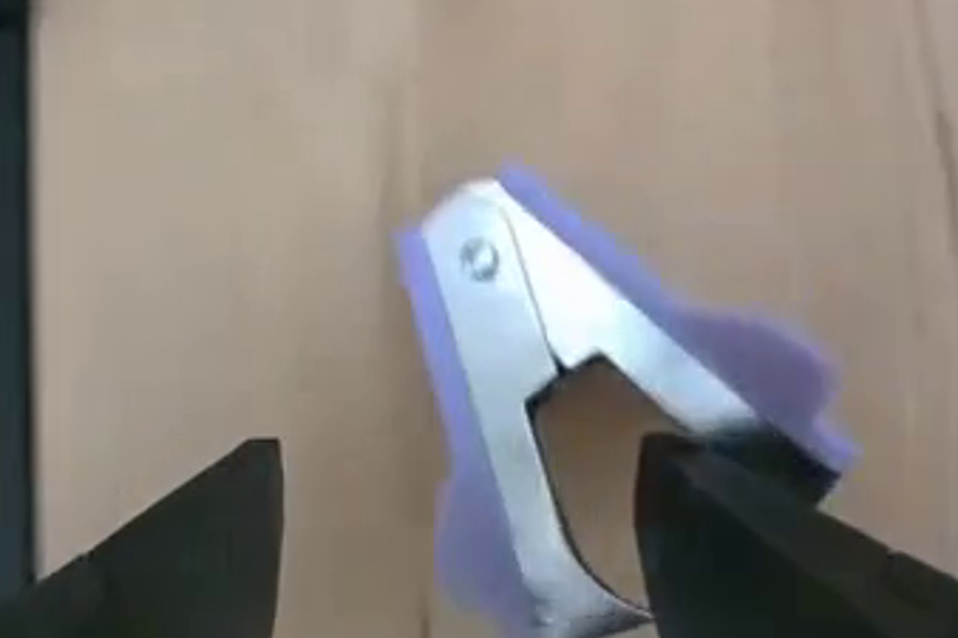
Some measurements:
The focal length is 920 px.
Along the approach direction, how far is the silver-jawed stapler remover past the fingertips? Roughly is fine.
approx. 1 centimetre
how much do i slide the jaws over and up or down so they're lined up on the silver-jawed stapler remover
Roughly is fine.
1 centimetre to the right and 2 centimetres up
